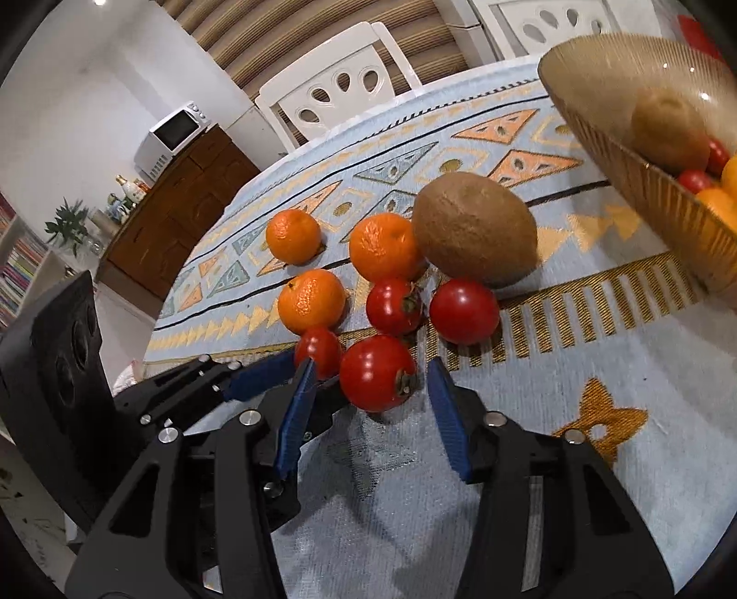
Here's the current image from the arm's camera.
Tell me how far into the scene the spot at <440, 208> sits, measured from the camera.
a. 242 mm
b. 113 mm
b
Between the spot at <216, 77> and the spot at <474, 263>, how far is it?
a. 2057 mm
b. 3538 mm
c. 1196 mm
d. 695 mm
a
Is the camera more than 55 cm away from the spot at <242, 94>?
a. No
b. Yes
b
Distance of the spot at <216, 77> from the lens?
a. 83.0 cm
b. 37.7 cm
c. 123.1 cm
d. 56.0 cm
c
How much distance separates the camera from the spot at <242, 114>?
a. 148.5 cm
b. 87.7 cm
a
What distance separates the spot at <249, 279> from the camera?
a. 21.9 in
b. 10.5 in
b
